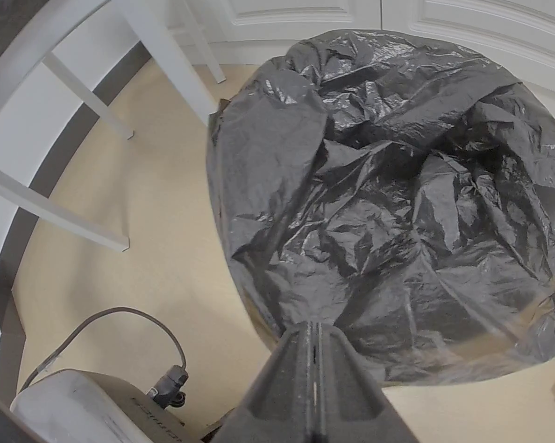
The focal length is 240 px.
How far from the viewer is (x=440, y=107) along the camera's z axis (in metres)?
0.126

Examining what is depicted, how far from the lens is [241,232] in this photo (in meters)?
0.113

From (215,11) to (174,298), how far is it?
0.629 meters

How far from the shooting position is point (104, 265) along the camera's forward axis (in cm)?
51.1

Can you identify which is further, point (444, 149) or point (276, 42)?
point (276, 42)

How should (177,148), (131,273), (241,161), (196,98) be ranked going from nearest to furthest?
(241,161)
(196,98)
(131,273)
(177,148)

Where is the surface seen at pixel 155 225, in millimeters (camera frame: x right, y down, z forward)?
(-260, 12, 494)

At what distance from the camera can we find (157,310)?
421 millimetres

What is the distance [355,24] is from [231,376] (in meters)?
0.634

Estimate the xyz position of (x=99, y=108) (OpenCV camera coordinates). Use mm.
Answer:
(-498, -294, 549)

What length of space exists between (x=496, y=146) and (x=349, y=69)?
0.115m

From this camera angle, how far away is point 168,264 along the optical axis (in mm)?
447

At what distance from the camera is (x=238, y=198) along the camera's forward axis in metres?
0.117

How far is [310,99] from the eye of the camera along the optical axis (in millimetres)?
137

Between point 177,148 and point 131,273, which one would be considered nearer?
point 131,273

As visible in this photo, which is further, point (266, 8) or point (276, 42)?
point (276, 42)

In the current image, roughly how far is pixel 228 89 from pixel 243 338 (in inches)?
22.95

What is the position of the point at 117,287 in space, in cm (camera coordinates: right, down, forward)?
(-34.9, 14.5, 47.5)

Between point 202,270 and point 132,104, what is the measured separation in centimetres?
72.4

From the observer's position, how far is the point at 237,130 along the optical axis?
0.430 ft

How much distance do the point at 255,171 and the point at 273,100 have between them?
0.054 metres

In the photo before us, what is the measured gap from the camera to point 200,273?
1.369 ft

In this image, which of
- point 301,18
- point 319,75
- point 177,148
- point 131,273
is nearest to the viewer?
point 319,75
